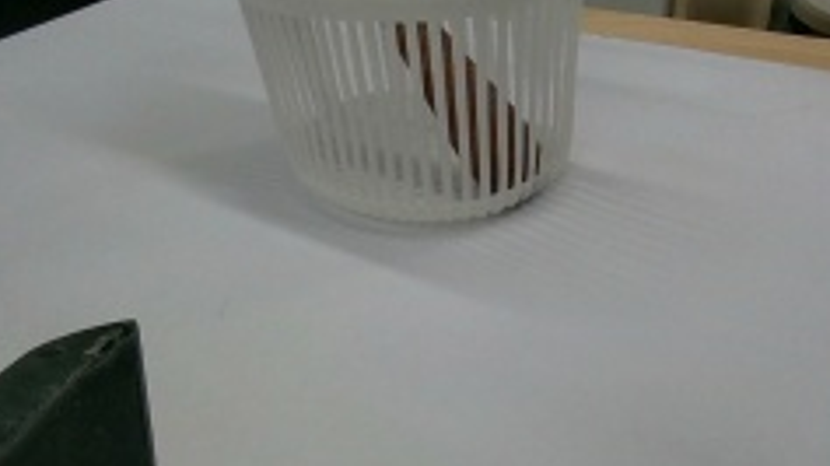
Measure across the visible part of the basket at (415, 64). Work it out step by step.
True size ≈ 12.0 cm
Opposite edges: (275, 115), (574, 28)
Apparent size = √((574 - 275)² + (115 - 28)²) = 311 px
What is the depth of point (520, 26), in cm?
25.3
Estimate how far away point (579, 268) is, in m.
0.27
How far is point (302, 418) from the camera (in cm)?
22.8
